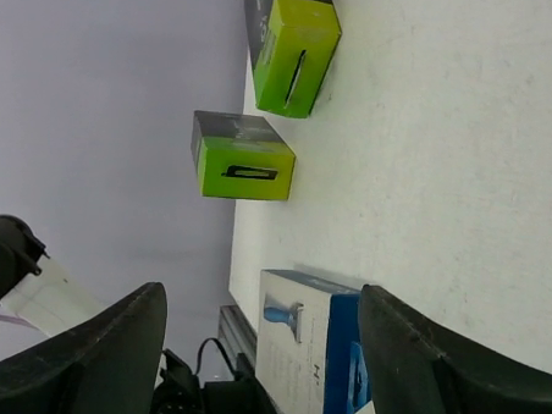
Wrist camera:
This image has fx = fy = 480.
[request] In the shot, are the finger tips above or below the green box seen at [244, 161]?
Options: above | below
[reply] below
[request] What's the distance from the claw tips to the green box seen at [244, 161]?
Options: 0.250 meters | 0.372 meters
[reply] 0.372 meters
